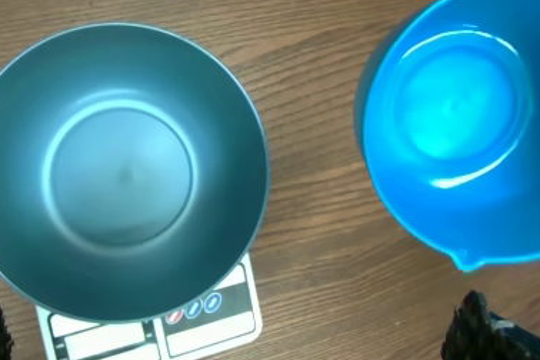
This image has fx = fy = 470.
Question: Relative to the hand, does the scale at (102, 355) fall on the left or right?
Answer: left

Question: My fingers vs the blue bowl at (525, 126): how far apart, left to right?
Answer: right 0.109m

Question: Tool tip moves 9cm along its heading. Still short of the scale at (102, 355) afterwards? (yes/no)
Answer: yes

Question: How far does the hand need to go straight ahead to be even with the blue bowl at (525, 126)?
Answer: 0.090m

